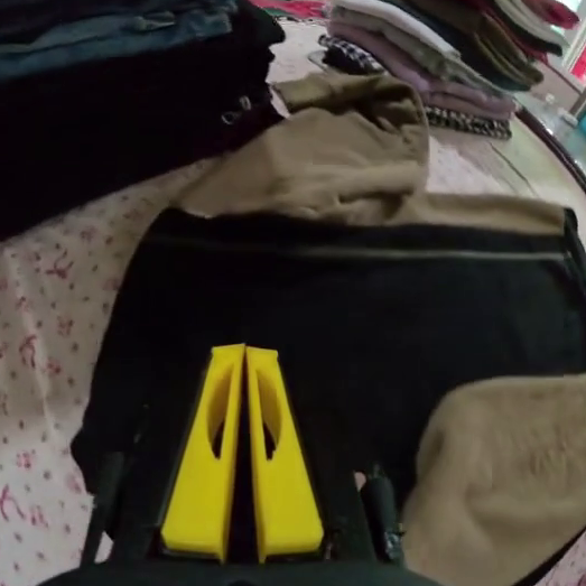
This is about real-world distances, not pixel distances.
* **est. distance pixel (355, 352) to pixel (40, 457):** 11 in
* **pixel (27, 355) observed depth:** 8 in
* **est. distance pixel (374, 426) to pixel (175, 131):** 14 in
* **pixel (445, 247) z-depth:** 14 in
